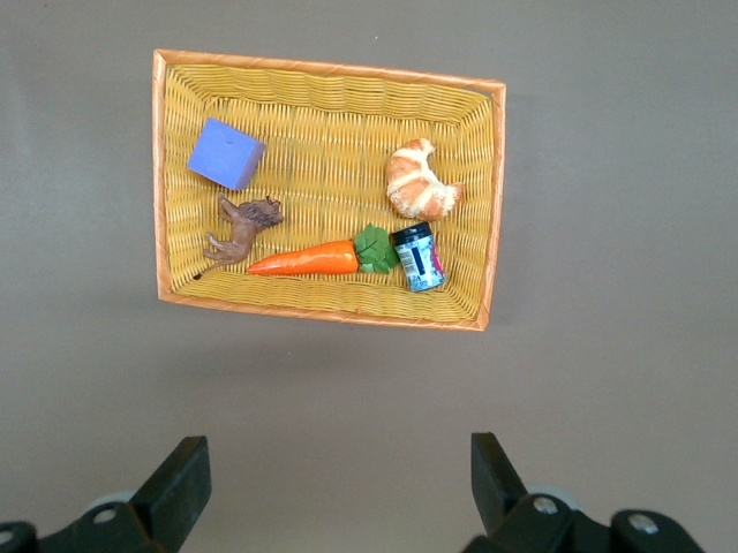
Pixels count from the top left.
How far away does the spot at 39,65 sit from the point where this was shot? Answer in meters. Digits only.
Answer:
0.552
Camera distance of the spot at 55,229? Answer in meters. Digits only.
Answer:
0.576
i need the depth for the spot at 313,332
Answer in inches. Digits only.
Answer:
23.2
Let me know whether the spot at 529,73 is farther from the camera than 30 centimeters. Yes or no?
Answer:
yes
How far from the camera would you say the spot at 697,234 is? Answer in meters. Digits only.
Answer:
0.572
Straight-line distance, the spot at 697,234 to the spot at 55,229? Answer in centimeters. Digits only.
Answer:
83.3
